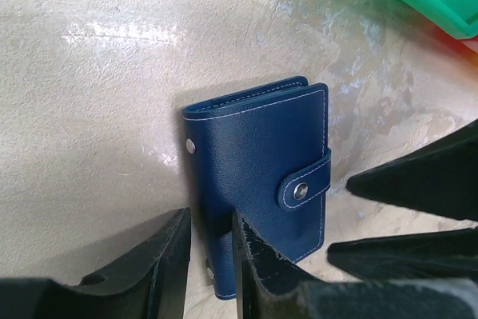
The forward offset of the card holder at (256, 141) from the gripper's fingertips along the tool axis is 22mm.
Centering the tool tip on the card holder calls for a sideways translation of 22mm to the right.
